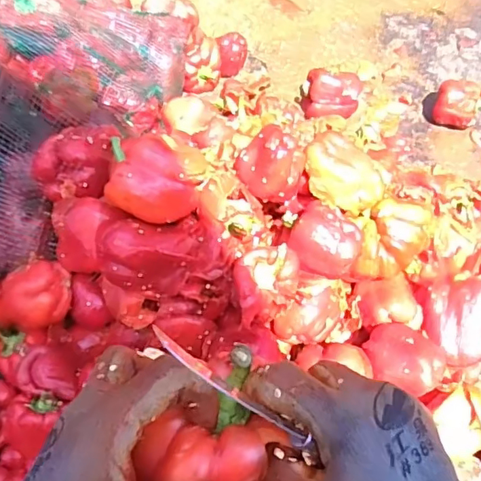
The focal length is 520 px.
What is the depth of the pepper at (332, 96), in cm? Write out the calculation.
Edges: (303, 95), (359, 95)
True size ≈ 10.8 cm
Size in the image = 359 - 303 = 56 px
Distance = focal length × true size / size in the image = 520 × 10.8 / 56 = 100.3 cm
